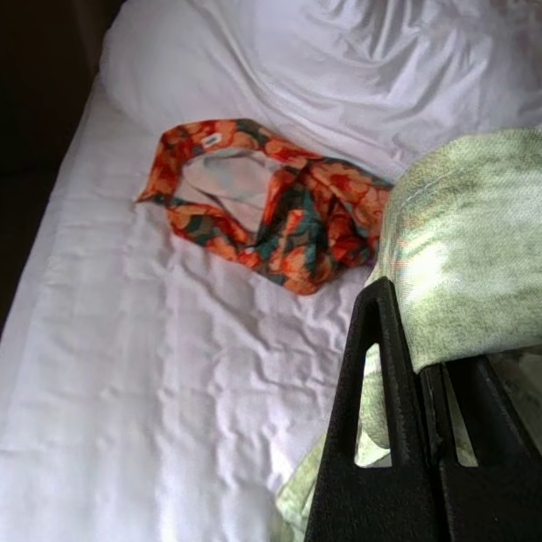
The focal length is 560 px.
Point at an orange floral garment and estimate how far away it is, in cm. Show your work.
Location: (314, 239)
Opposite edges: (240, 262), (291, 143)
Size in pixels = sqrt((291 - 240)^2 + (262 - 143)^2) = 129 px
True size: about 20.4 cm
Depth = focal length * true size / size in pixels = 560 * 20.4 / 129 = 88.6 cm
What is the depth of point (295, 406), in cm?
70.9
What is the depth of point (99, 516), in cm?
59.8
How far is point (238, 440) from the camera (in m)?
0.674
